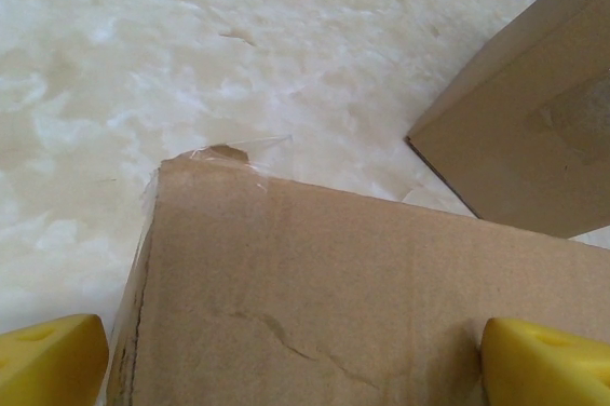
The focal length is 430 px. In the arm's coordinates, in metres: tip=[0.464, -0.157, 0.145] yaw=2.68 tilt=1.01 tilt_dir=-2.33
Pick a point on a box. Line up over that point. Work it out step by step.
Box: pixel (531, 136)
Where the gripper would land: (292, 338)
Offset right in the image ≈ 0.200 m
Offset up in the image ≈ 0.146 m
Image right, in the arm's axes = (cos(yaw), sin(yaw)) = (cos(2.68), sin(2.68)) = (-0.895, 0.445)
Image up, in the arm's axes = (-sin(yaw), cos(yaw)) = (-0.445, -0.895)
Move = offset right × image right + offset up × image up = 0.200 × (-0.895, 0.445) + 0.146 × (-0.445, -0.895) = (-0.244, -0.042) m
Goal = tip + move = (0.464, -0.157) + (-0.244, -0.042) = (0.220, -0.199) m
Distance to move = √((-0.244)² + (-0.042)²) = 0.248 m
Lined up before the move (within 0.02 m)? 0.248 ≥ 0.02, so no
